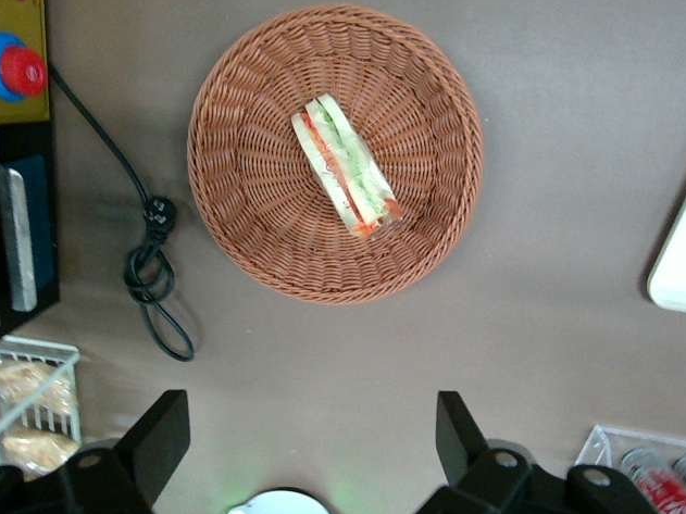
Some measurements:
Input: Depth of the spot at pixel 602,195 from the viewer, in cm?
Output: 46.8
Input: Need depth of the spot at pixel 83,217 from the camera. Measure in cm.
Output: 51.2
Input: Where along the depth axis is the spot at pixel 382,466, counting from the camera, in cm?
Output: 63.3
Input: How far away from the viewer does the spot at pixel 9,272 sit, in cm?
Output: 42.5
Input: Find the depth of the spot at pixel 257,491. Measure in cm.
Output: 66.5
